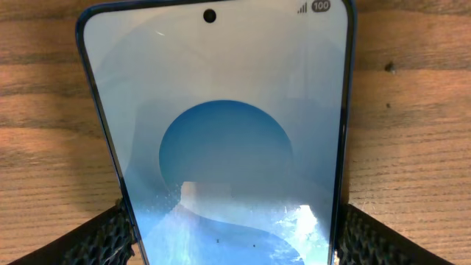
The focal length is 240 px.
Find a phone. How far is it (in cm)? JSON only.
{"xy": [218, 74], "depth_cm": 7.1}
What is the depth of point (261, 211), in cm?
8.7
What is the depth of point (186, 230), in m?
0.09
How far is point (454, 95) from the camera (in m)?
0.08
